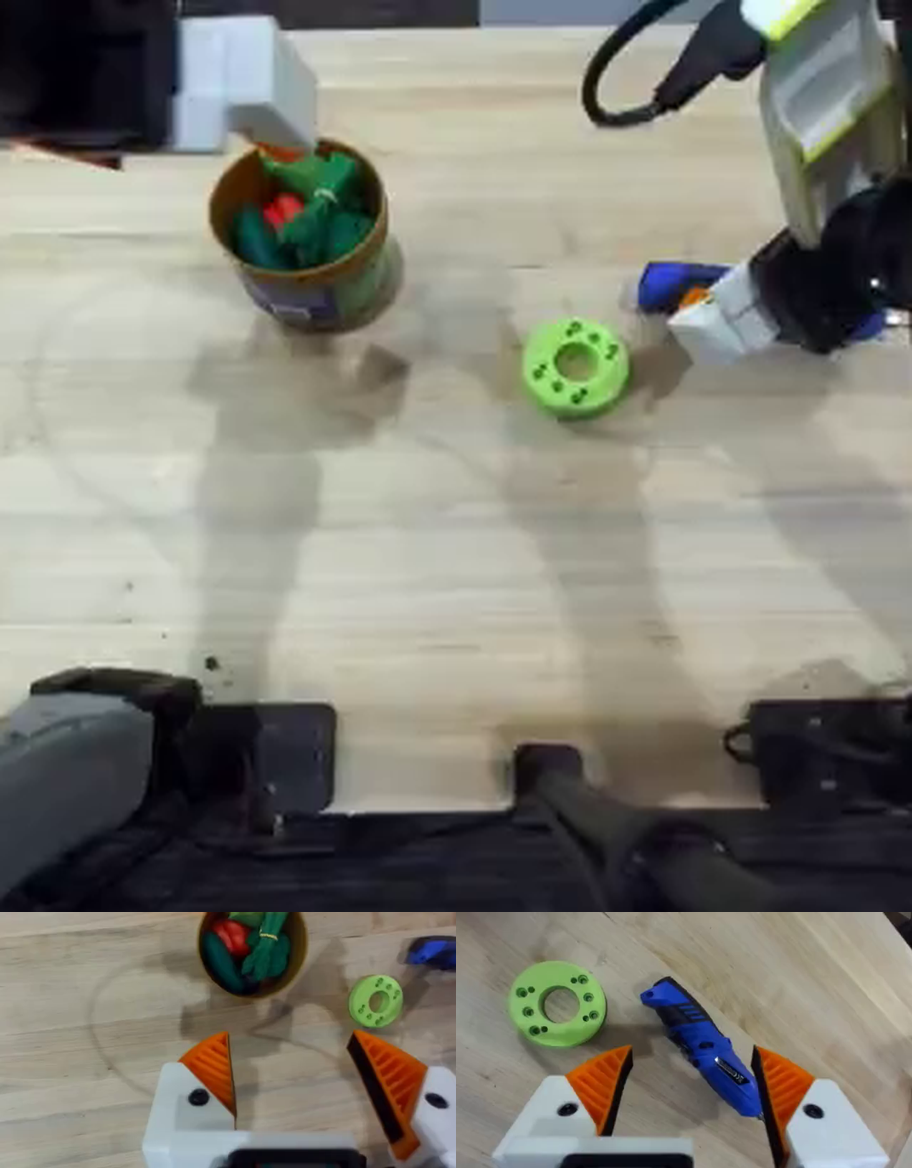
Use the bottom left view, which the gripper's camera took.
The camera is separated from the spot at <277, 1094> by 0.449 meters.
From the lens, the bucket at pixel <299, 965> is about 0.335 meters away.
As far as I can tell, the spot at <97, 1117> is 0.421 meters from the camera.
The camera's distance to the spot at <403, 934> comes out to 0.423 meters.
Looking through the camera, the spot at <40, 1018> is about 0.388 meters away.
A straight line from the bucket at pixel <299, 965> to the spot at <97, 1117> would be 0.385 meters long.
In the real scene, the spot at <403, 934> and the spot at <356, 922> are separated by 0.084 meters, point to point.
Seen from the camera, the spot at <64, 1037> lies at a depth of 0.396 meters.
